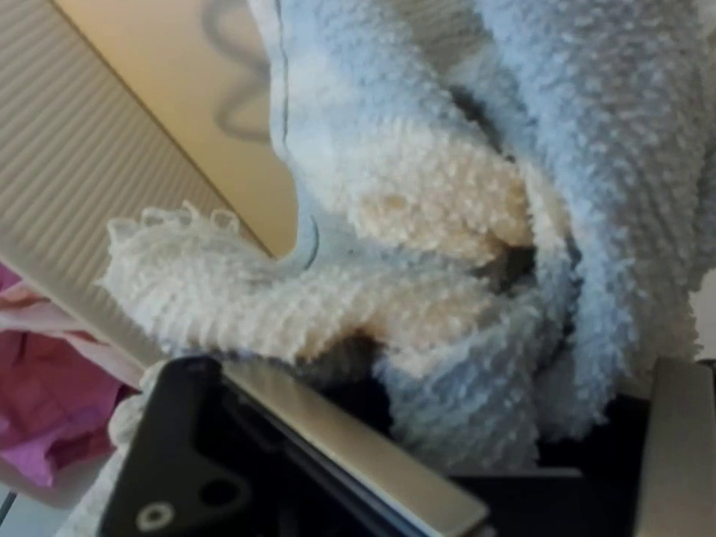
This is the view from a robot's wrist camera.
The distance from the camera to the spot at [277, 388] is 10 cm.
In this photo, of the spot at [76, 483] and the spot at [80, 131], the more distant one is the spot at [76, 483].
The camera is separated from the spot at [227, 57] by 31 cm.
In camera coordinates, the spot at [687, 408] has a depth of 9 cm.
distance from the spot at [687, 408] to the spot at [435, 507] is roughly 5 cm
In camera coordinates, the spot at [435, 507] has a depth of 7 cm.
The real-world distance between the spot at [277, 388] and the spot at [226, 43] is approximately 26 cm.
The 3D distance between the spot at [80, 131] and the spot at [76, 483] comes to 36 cm.
